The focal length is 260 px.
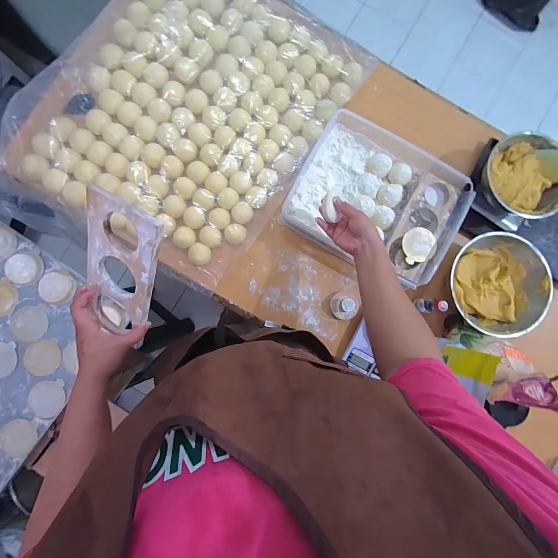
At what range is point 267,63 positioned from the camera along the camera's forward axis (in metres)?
0.643

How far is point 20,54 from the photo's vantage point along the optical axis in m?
1.476

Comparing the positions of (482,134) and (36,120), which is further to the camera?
(482,134)

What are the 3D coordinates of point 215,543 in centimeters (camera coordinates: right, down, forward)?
(-4.0, 16.8, 16.6)

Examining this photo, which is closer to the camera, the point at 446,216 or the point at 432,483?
the point at 432,483

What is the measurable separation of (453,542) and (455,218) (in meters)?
0.623

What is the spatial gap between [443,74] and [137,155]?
196.5cm

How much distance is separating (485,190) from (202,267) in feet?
2.216

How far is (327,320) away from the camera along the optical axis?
0.621 meters

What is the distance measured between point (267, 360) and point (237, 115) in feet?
1.907

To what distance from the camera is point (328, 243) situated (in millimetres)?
614

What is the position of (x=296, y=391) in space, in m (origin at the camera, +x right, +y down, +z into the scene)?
(0.016, 0.104, 0.243)

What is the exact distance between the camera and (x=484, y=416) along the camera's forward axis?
0.250 m

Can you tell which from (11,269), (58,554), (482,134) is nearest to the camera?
(58,554)

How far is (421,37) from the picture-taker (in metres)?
1.591

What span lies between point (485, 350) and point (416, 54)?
6.413 feet

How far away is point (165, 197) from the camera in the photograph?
23.45 inches

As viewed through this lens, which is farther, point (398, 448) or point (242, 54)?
point (242, 54)

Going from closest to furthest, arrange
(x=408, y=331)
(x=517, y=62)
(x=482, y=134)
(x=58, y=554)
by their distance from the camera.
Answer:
(x=58, y=554), (x=408, y=331), (x=482, y=134), (x=517, y=62)

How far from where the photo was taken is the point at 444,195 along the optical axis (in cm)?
62.2

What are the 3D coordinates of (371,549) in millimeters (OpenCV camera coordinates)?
(53, 156, 151)

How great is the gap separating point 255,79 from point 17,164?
0.572m

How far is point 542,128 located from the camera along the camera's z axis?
60.07 inches
